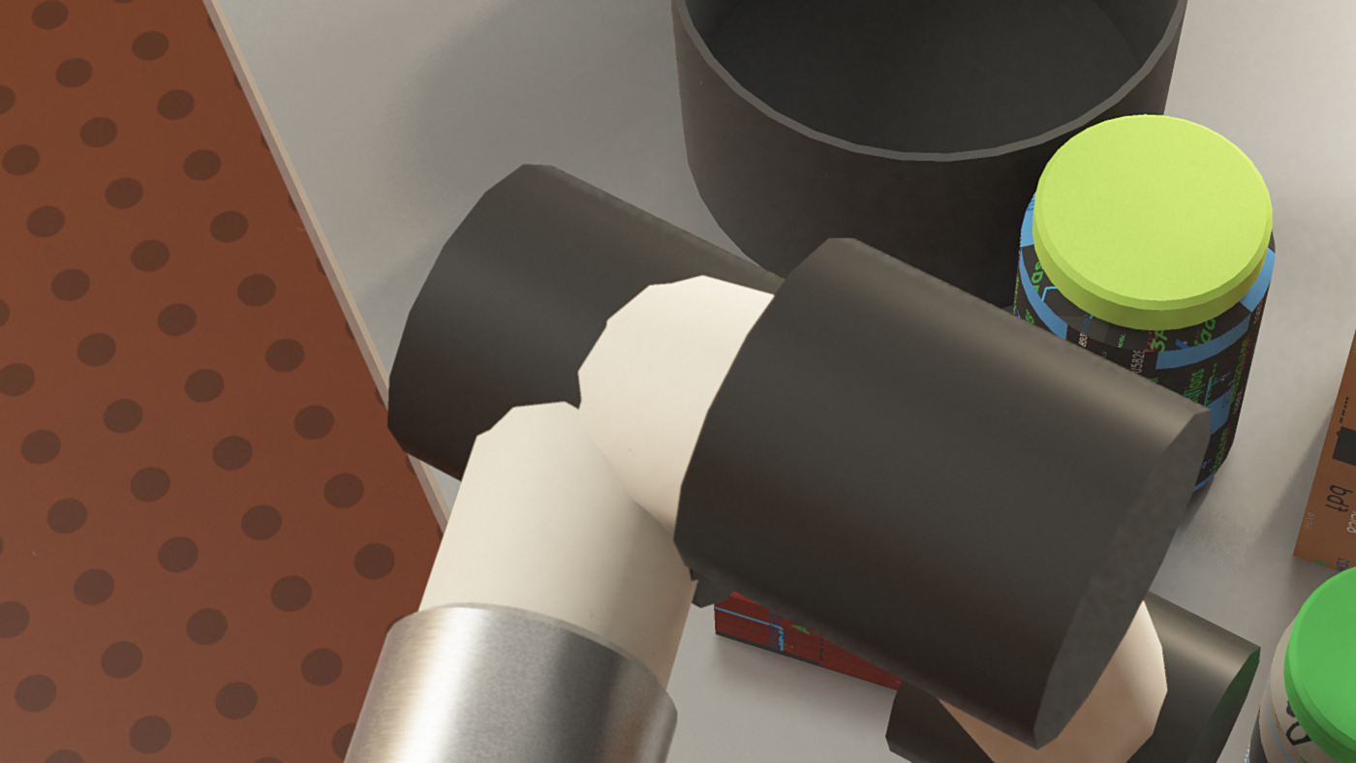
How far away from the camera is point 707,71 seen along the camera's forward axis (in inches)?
39.98

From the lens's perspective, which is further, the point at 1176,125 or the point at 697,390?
the point at 1176,125

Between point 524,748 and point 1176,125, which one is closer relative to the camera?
point 524,748

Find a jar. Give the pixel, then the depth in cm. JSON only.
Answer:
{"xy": [1154, 259], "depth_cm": 93.5}

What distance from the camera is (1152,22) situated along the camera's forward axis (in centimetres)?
109.1

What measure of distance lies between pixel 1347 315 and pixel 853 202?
178mm

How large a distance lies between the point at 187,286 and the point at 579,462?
56.90 inches

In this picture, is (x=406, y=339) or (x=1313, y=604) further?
(x=1313, y=604)

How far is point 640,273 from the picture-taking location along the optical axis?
0.662m

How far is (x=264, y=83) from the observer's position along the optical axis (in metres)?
1.131

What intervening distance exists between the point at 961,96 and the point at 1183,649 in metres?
0.332

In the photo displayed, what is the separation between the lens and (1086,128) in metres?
0.997

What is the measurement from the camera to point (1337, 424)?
37.31 inches

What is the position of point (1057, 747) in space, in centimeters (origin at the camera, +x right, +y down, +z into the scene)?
(9.0, 8.6, 75.4)

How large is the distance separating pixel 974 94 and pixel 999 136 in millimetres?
20

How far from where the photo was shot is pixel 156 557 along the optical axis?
1.958m

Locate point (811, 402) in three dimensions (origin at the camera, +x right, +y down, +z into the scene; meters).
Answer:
(0.024, 0.004, 0.574)

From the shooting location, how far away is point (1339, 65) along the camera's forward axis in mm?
1121
